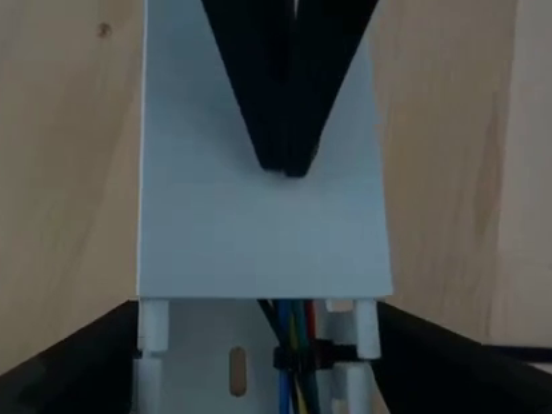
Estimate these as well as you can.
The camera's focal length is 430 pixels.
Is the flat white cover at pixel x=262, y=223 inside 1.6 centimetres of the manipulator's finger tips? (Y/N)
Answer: N
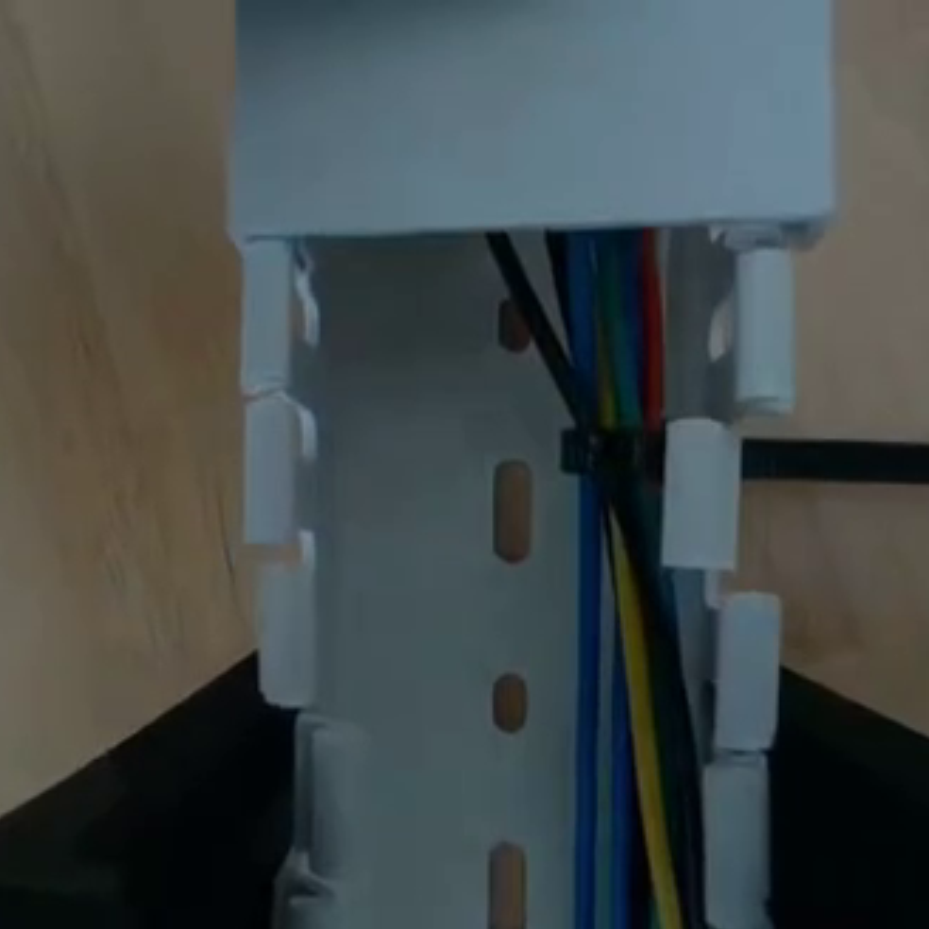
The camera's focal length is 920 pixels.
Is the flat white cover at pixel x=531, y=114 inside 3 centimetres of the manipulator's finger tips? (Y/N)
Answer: N
